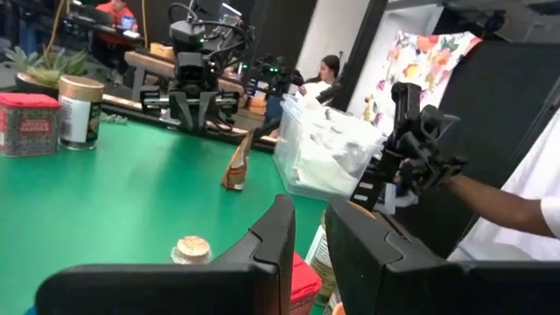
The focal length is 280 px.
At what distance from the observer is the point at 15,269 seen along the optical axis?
9.09 inches

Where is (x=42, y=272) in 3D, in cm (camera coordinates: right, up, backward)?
(-20.3, -9.5, -23.7)

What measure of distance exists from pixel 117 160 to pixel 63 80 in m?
0.14

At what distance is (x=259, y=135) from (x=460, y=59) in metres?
2.44

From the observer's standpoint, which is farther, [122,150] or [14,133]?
[122,150]

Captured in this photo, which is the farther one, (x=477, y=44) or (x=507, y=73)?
(x=477, y=44)

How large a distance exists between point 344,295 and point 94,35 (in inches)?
167.37

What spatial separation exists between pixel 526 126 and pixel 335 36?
2258 mm

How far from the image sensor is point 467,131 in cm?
214.5

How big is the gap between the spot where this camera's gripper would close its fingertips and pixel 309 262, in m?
0.24

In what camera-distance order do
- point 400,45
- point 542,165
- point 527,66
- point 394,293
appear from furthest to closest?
point 400,45 > point 527,66 > point 542,165 > point 394,293

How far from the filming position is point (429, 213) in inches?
88.33

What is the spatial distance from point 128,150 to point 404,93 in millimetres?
729

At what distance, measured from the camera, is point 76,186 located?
372 millimetres

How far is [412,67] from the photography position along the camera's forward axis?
308.3cm

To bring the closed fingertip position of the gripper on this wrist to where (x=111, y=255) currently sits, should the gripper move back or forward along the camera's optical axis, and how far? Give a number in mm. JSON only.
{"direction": "forward", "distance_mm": 168}

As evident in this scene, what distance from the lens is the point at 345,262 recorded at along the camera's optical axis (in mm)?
81

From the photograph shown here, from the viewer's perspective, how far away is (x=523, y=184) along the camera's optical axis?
5.387 feet

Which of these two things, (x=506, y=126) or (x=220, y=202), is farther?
(x=506, y=126)

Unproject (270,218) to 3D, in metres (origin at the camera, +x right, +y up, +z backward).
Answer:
(-0.003, -0.017, -0.083)

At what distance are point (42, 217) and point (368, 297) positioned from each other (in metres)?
0.36

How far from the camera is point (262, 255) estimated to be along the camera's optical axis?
0.202 ft

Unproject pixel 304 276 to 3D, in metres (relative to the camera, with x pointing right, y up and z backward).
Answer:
(0.018, -0.100, -0.242)

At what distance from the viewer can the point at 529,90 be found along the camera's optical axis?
69.22 inches

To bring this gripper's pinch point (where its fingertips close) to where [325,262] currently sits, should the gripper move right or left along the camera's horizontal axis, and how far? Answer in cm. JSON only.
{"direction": "right", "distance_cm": 3.8}

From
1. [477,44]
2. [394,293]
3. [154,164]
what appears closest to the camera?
[394,293]

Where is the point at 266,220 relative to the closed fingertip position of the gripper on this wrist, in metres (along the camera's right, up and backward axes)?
(-0.015, 0.002, 0.027)
